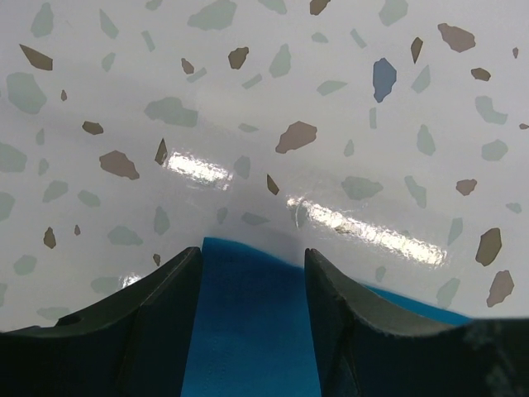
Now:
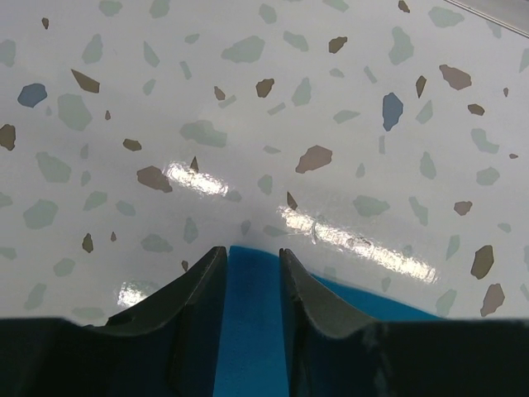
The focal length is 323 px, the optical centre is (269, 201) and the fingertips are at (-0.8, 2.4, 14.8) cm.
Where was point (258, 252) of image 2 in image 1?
[236, 243]
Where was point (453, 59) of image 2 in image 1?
[453, 17]
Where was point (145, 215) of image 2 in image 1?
[110, 205]
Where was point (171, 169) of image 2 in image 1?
[137, 153]
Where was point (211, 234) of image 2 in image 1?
[184, 224]
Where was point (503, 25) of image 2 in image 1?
out of view
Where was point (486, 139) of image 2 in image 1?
[492, 108]
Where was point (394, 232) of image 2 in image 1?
[389, 216]
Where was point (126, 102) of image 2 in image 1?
[84, 80]
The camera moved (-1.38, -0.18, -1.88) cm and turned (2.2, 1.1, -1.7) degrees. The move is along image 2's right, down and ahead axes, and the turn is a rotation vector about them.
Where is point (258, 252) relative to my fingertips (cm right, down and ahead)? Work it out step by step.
Match in image 1: (236, 243)
Lens distortion: small
Without the rotation = (236, 243) rotated by (-2.2, -1.1, 1.7) degrees = (228, 255)
Disparity in x = 228 - 258 = -30 px
Pixels from centre = 228 - 269 = -41 px
Depth = (focal length · move right - pixels from centre · move ahead) / disparity = (323 · (-1.38) - (-41) · (-1.88)) / (-30) = (-445.74 - 77.08) / (-30) = -522.82 / (-30) = 17.4 cm
Right of the camera = (x - centre x) · depth / focal length = (258 - 269) · 17.4 / 323 = -0.6 cm
Down from the camera = (y - centre y) · depth / focal length = (252 - 201) · 17.4 / 323 = 2.7 cm
From the fingertips = (right, down, depth) - fingertips = (-0.6, 2.7, 17.4) - (-0.8, 2.4, 14.8) = (0.2, 0.3, 2.6) cm
Would the fingertips close on that exact spot? no
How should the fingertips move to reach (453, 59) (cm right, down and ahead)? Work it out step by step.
Match in image 1: (453, 17)
Lens distortion: small
Without the rotation = (453, 17) rotated by (-2.2, -1.1, 1.7) degrees = (446, 40)
Disparity in y = 40 - 59 = -19 px
Pixels from centre = 40 - 201 = -161 px
Depth = (focal length · move down - pixels from centre · move ahead) / disparity = (323 · (-0.18) - (-161) · (-1.88)) / (-19) = (-58.14 - 302.68) / (-19) = -360.82 / (-19) = 19.0 cm
Right of the camera = (x - centre x) · depth / focal length = (453 - 269) · 19.0 / 323 = 10.8 cm
Down from the camera = (y - centre y) · depth / focal length = (59 - 201) · 19.0 / 323 = -8.4 cm
From the fingertips = (right, down, depth) - fingertips = (10.8, -8.4, 19.0) - (-0.8, 2.4, 14.8) = (11.6, -10.8, 4.2) cm
Would the fingertips close on that exact spot? no
